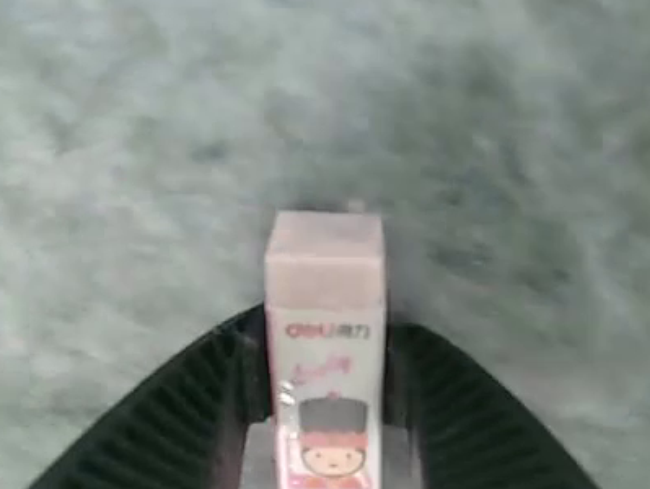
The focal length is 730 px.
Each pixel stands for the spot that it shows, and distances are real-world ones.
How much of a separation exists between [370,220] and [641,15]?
5.3cm

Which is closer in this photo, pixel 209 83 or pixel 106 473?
pixel 106 473

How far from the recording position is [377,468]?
0.13m

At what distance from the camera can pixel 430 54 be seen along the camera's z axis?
4.42 inches

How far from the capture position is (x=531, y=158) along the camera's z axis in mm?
119

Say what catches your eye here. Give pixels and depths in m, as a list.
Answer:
- eraser (325, 259): 0.113 m

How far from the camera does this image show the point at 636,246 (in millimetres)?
125

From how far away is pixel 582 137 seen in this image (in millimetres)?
116

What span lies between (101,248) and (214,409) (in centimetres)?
4.2

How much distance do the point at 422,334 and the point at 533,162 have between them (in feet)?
0.12

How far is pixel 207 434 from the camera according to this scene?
0.10 metres

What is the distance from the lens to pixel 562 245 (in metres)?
0.13

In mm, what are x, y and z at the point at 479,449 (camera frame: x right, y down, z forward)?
(21, 27, 98)

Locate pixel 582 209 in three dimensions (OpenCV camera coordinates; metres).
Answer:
(0.043, -0.006, 0.122)

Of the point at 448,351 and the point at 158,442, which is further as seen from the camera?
the point at 448,351

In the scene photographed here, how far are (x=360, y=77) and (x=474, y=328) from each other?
5.1cm

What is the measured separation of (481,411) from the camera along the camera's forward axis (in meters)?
0.10
